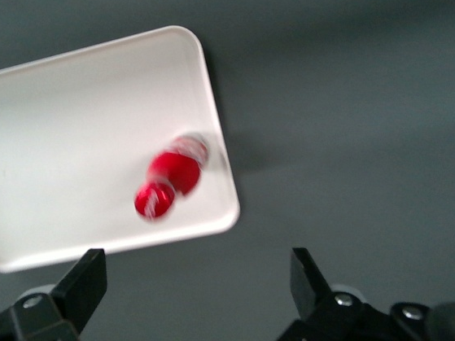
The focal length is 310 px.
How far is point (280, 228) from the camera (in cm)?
39.5
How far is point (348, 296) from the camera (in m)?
0.095
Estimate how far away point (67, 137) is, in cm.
39.4
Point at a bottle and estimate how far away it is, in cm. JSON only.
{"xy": [168, 180], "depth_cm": 29.5}
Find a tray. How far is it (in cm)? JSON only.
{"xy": [48, 137], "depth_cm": 39.5}
